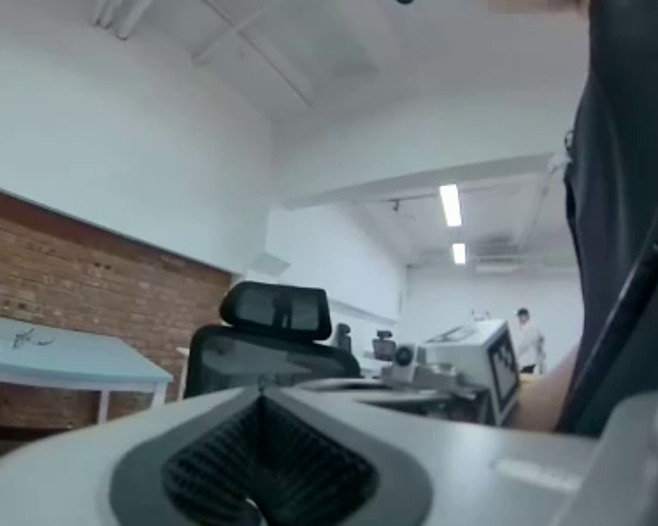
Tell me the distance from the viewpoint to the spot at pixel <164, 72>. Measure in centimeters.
Roughly 145.3 cm
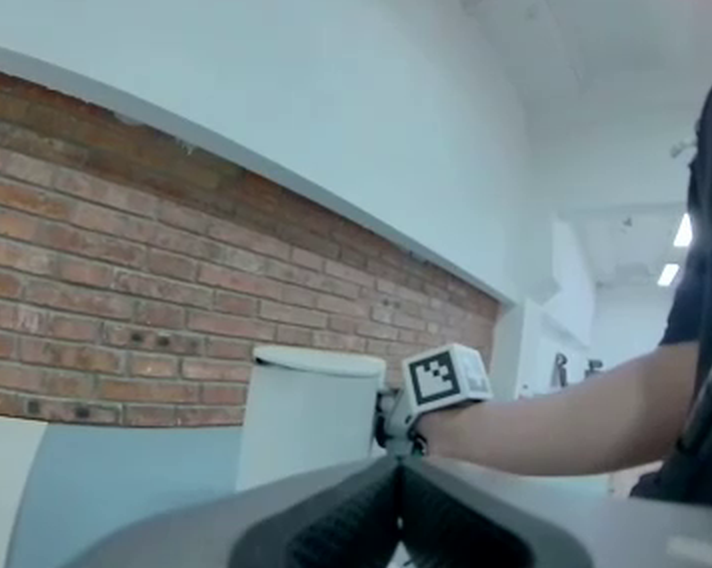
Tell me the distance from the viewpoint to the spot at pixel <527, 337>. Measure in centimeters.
Roughly 179.7 cm
